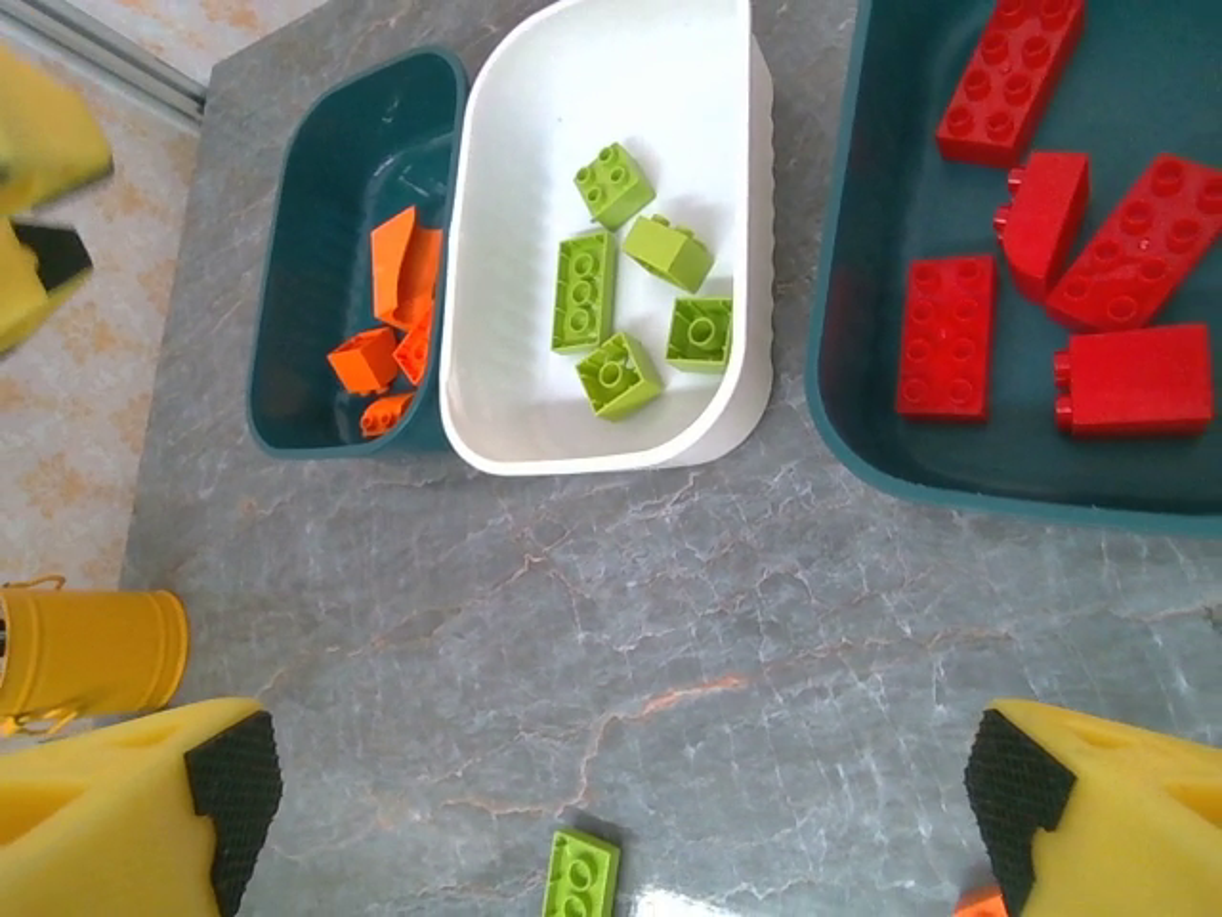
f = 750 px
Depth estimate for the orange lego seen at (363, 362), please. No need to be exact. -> 47 centimetres.
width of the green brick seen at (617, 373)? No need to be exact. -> 4 centimetres.
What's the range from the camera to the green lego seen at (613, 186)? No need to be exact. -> 39 centimetres.
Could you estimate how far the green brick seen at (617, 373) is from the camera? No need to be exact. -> 38 centimetres.
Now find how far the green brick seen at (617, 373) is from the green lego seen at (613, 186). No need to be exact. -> 10 centimetres.
